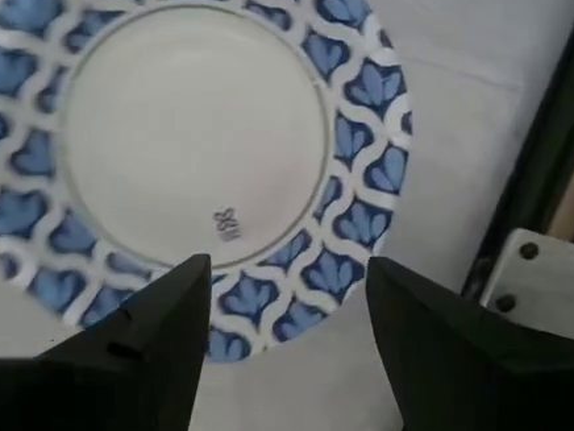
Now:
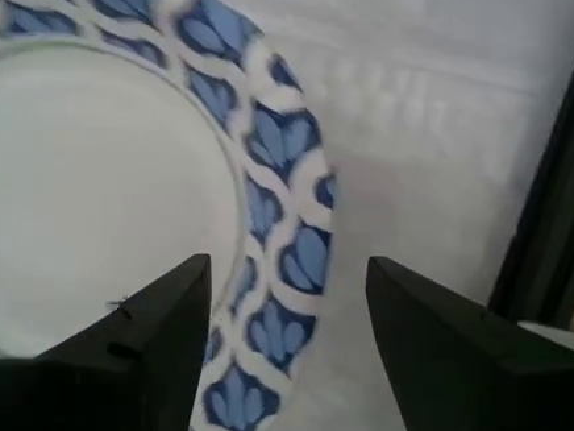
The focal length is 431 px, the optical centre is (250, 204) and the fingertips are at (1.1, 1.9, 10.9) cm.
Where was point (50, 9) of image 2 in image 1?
out of view
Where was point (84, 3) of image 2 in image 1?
out of view
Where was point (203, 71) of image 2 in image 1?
[324, 34]
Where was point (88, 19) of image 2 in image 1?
out of view
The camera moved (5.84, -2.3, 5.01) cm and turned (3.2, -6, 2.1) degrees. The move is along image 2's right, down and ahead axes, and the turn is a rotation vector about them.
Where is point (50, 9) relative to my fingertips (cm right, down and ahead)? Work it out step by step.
Match in image 1: out of view, so can't triangulate
Depth by eye ~ 12.1 cm
Right of the camera = (x - centre x) * depth / focal length = (50 - 250) * 12.1 / 431 = -5.6 cm
Down from the camera = (y - centre y) * depth / focal length = (9 - 204) * 12.1 / 431 = -5.5 cm
Offset = (right, down, depth) - fingertips = (-5.6, -5.5, 12.1) - (1.1, 1.9, 10.9) = (-6.7, -7.4, 1.2) cm
Would closing now pinch that exact spot? no
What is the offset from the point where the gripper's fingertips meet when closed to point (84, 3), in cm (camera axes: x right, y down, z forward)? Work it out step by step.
Match in image 1: out of view, so can't triangulate
Depth by eye ~ 12.0 cm
Right of the camera = (x - centre x) * depth / focal length = (84 - 250) * 12.0 / 431 = -4.6 cm
Down from the camera = (y - centre y) * depth / focal length = (3 - 204) * 12.0 / 431 = -5.6 cm
Offset = (right, down, depth) - fingertips = (-4.6, -5.6, 12.0) - (1.1, 1.9, 10.9) = (-5.7, -7.5, 1.1) cm
Would closing now pinch that exact spot? no
